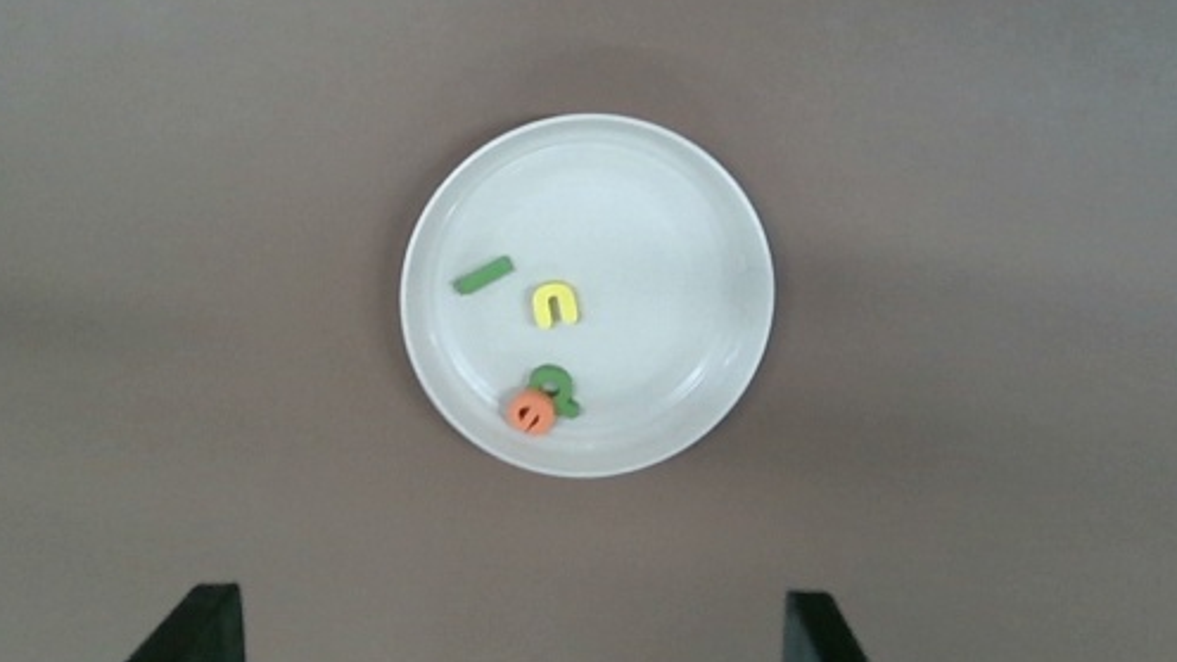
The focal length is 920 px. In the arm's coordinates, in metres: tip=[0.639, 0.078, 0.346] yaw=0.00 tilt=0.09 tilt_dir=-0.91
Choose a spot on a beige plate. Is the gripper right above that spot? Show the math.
Beige plate: pixel (682, 264)
Going straight down, the gripper lands at: (520, 268)
Offset right in the image ≈ 0.088 m
Offset up in the image ≈ 0.000 m
Image right, in the arm's axes = (cos(yaw), sin(yaw)) = (cos(0.00), sin(0.00)) = (1.000, 0.000)
Image up, in the arm's axes = (-sin(yaw), cos(yaw)) = (0.000, 1.000)
Move = offset right × image right + offset up × image up = 0.088 × (1.000, 0.000) + 0.000 × (0.000, 1.000) = (0.088, 0.000) m
Goal = tip + move = (0.639, 0.078) + (0.088, 0.000) = (0.727, 0.078) m
Distance to move = √(0.088² + 0.000²) = 0.088 m
Lined up (within 0.02 m)? 0.088 ≥ 0.02, so no
